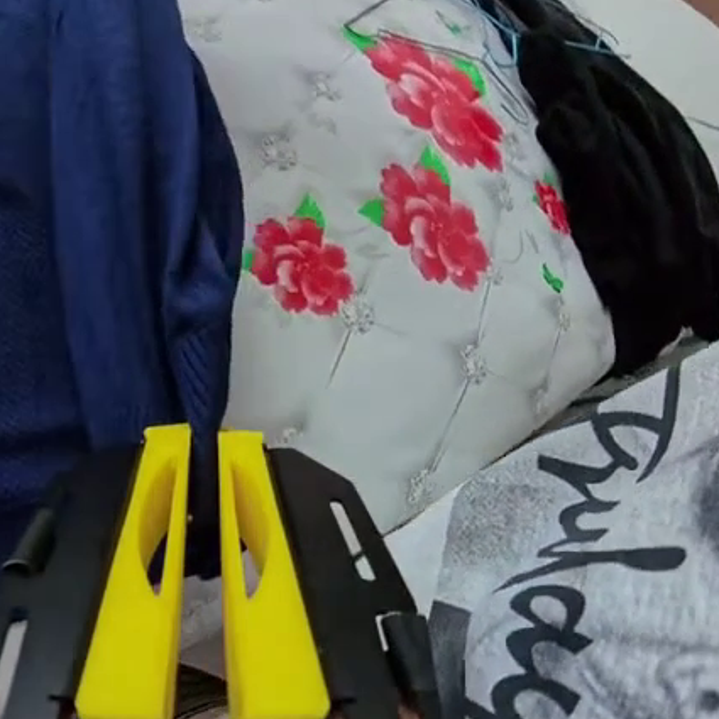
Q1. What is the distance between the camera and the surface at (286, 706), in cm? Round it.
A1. approx. 6 cm

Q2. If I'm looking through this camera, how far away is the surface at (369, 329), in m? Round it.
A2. approx. 0.36 m

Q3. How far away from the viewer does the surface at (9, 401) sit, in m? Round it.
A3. approx. 0.19 m

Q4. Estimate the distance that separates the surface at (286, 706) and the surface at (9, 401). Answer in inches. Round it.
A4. approx. 9 in

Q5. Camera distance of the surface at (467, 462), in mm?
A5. approx. 400 mm

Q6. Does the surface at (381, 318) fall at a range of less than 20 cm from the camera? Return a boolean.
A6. false

